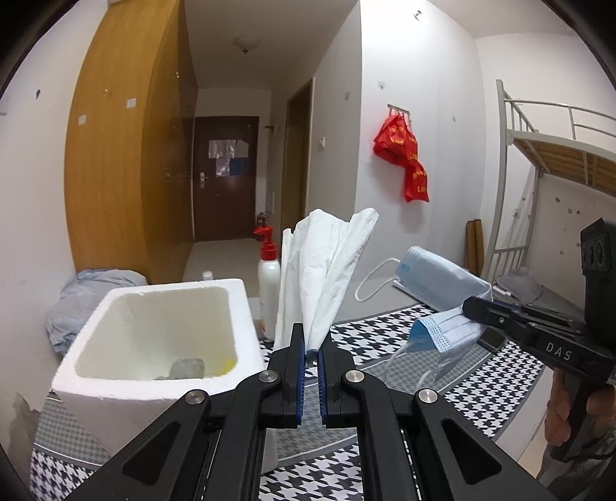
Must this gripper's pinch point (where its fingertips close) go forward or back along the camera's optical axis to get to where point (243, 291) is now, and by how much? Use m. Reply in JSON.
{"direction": "forward", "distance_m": 0.119}

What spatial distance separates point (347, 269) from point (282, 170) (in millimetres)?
2866

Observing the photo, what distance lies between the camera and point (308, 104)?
6.438ft

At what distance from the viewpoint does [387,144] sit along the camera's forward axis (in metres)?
1.224

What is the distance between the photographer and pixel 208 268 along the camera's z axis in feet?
8.541

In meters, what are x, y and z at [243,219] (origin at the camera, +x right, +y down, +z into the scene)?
(-1.085, -0.796, 3.754)

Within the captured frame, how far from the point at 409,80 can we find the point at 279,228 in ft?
7.542

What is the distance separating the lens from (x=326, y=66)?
4.797ft

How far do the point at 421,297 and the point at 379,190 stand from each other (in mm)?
1382

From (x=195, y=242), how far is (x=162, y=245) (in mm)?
2155

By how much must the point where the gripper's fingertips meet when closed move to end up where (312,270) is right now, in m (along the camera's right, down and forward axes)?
(0.002, -0.034, 0.003)

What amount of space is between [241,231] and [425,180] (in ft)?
10.044

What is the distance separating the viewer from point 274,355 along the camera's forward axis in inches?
3.71

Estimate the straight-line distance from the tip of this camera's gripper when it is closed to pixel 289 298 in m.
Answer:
0.023

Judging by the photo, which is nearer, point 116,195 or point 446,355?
point 446,355

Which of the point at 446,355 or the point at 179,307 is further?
the point at 179,307

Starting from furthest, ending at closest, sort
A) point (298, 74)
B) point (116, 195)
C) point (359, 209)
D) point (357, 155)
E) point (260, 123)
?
point (260, 123), point (298, 74), point (359, 209), point (357, 155), point (116, 195)

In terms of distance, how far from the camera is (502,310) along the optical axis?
138mm

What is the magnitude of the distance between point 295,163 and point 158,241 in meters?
1.833

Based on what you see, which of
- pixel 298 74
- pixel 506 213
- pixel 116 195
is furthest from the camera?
pixel 298 74

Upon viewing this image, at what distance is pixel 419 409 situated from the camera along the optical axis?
0.060m

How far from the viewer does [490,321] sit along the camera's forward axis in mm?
142

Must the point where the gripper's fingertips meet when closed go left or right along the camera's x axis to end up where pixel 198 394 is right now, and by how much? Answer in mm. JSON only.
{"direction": "left", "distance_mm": 38}

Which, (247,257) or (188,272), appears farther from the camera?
(247,257)

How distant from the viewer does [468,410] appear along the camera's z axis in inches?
9.86

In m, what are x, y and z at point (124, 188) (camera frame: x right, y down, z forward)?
(-1.031, -0.444, 0.963)

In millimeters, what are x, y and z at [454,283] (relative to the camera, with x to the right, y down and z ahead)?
(128, 13, 183)
